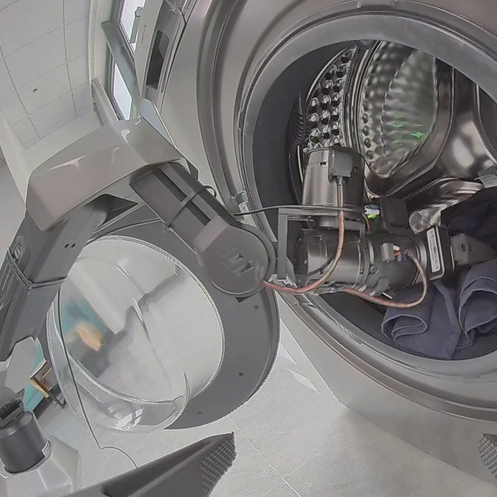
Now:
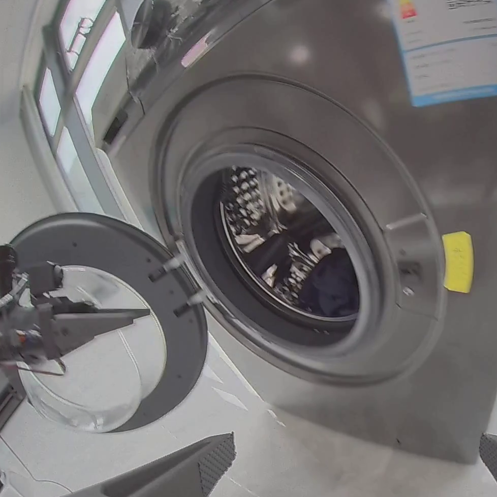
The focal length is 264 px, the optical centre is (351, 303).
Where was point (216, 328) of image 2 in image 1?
[288, 316]
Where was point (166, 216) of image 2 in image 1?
[226, 171]
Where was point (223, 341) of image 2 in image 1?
[298, 331]
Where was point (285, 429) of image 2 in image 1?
[362, 440]
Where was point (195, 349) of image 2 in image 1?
[262, 340]
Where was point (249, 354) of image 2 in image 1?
[330, 353]
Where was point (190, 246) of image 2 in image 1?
[256, 208]
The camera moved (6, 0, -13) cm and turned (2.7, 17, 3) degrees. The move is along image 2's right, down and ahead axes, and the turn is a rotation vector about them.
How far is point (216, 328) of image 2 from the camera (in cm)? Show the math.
In image 1: (288, 316)
Lens distortion: too large to triangulate
Depth by eye ≈ 53.9 cm
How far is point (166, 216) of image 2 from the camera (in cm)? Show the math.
In image 1: (226, 171)
Lens distortion: too large to triangulate
Depth by eye ≈ 36.9 cm
